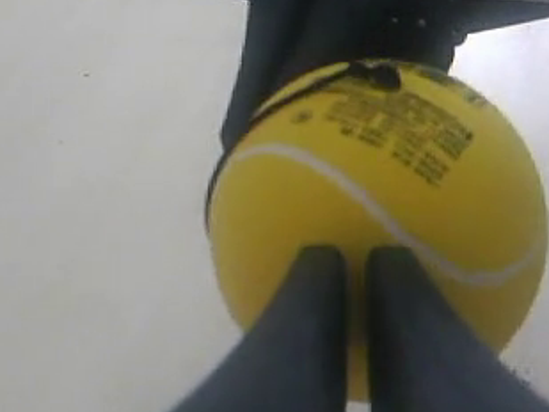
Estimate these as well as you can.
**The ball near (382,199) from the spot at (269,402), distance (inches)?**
~2.1 inches

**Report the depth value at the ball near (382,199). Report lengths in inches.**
~4.9 inches

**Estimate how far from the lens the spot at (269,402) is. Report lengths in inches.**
~3.0 inches

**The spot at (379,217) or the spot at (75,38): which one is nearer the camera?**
the spot at (379,217)

